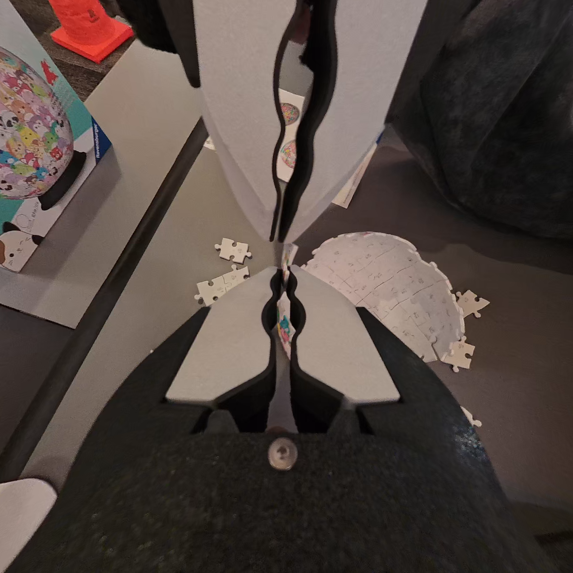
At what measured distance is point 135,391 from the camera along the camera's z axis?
0.07 meters

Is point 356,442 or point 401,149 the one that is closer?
point 356,442

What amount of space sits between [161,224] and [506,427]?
425mm

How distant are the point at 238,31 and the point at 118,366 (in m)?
0.27

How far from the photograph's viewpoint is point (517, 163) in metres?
0.22

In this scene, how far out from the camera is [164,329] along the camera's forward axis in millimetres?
248

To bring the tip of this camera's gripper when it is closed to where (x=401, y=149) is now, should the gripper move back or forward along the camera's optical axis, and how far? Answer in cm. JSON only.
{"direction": "forward", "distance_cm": 19.5}

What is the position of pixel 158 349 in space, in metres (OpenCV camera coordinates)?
(-0.041, 0.020, 0.077)

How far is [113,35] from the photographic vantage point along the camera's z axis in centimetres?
126.8

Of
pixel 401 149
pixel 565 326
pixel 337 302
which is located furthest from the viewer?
pixel 401 149

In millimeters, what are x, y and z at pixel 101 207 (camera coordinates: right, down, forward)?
(-219, -94, 285)

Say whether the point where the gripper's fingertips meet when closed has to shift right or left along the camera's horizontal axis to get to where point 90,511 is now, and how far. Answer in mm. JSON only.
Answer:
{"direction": "left", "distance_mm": 33}

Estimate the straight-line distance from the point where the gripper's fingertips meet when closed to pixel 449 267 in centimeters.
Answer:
24.4

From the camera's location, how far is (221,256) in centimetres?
27.3

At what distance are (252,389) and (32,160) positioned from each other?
1.089 feet

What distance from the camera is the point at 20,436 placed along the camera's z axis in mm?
213

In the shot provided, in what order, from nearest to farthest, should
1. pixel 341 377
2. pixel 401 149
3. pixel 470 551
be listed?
pixel 470 551 → pixel 341 377 → pixel 401 149

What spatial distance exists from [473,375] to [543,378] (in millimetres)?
75

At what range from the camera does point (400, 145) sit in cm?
34.0

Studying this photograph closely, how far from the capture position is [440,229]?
303 mm

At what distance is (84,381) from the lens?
22.9cm

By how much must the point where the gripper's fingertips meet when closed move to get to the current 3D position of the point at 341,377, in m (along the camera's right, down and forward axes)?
(0.017, 0.035, -0.075)

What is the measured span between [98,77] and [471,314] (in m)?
1.87

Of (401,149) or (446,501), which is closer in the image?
(446,501)

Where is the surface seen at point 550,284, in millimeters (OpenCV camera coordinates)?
(316, -2, 288)

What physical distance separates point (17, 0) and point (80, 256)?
2323 millimetres

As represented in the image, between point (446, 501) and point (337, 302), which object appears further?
point (337, 302)
